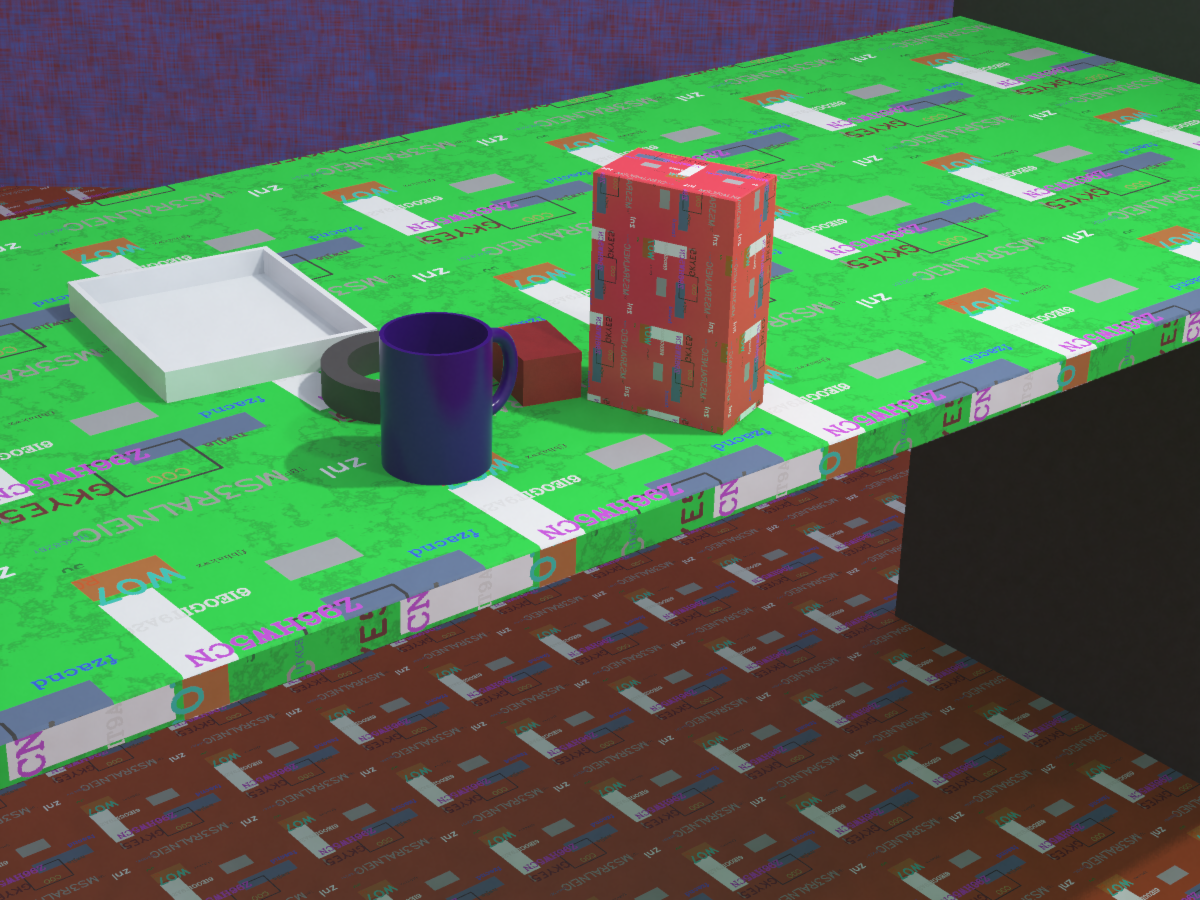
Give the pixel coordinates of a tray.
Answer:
[214,321]

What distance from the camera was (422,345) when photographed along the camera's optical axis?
4.769 ft

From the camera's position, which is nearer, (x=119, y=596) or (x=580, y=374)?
(x=119, y=596)

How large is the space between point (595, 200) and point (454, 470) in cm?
21.2

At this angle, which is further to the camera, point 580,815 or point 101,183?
point 101,183

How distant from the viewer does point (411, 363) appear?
4.553 feet

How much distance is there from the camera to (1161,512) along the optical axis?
2496mm

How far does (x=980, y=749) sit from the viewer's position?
8.567ft

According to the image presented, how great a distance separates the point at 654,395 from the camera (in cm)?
151.7

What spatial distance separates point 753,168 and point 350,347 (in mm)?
587

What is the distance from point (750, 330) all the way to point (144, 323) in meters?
0.466

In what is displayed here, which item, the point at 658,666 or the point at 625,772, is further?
the point at 658,666

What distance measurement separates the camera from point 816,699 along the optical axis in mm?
2702

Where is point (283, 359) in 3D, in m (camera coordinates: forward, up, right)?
(1.563, 0.064, -0.224)

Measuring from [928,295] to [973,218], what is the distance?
7.67 inches

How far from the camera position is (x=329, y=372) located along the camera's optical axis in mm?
1521

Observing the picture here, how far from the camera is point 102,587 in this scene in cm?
129.2

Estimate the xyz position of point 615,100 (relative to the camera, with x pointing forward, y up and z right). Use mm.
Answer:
(2201, 349, 15)

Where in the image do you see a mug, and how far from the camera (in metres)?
(440, 396), 1.395 metres
